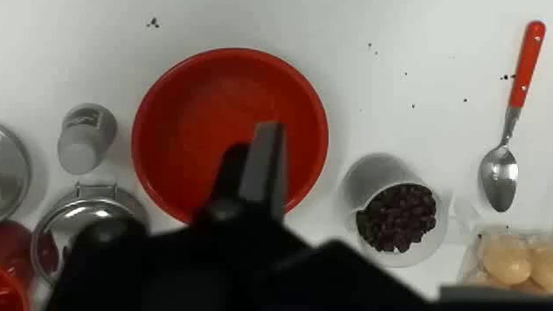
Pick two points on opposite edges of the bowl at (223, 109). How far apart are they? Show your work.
True size ≈ 16.4 cm
Edges: (131, 143), (327, 122)
Apparent size = √((327 − 131)² + (143 − 122)²) = 197 px
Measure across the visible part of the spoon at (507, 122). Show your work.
True size ≈ 18.4 cm
Edges: (492, 207), (526, 27)
Apparent size = √((526 − 492)² + (207 − 27)²) = 183 px
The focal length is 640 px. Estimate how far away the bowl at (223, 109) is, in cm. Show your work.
Depth = focal length × true size / apparent size = 640 × 16.4 / 197 = 53.3 cm
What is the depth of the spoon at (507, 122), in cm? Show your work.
Depth = focal length × true size / apparent size = 640 × 18.4 / 183 = 64.3 cm
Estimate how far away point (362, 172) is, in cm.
62.3
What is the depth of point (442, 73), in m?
0.618
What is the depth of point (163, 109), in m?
0.550
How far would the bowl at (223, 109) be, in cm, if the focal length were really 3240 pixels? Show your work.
Depth = focal length × true size / apparent size = 3240 × 16.4 / 197 = 269.7 cm
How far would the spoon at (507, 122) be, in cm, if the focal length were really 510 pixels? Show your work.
Depth = focal length × true size / apparent size = 510 × 18.4 / 183 = 51.3 cm
